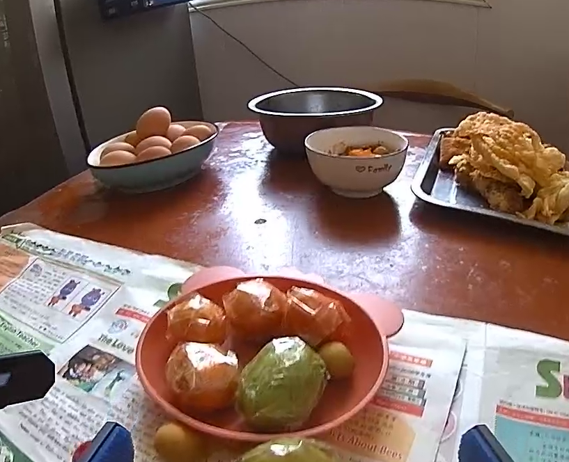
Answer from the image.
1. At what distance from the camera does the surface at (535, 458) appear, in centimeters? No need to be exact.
19 cm
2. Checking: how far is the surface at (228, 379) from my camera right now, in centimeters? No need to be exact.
23 cm
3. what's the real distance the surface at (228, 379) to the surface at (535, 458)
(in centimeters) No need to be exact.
18 cm
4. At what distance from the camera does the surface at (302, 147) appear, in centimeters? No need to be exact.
57 cm
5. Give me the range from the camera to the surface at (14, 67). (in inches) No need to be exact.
31 in
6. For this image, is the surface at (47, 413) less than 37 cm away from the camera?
yes
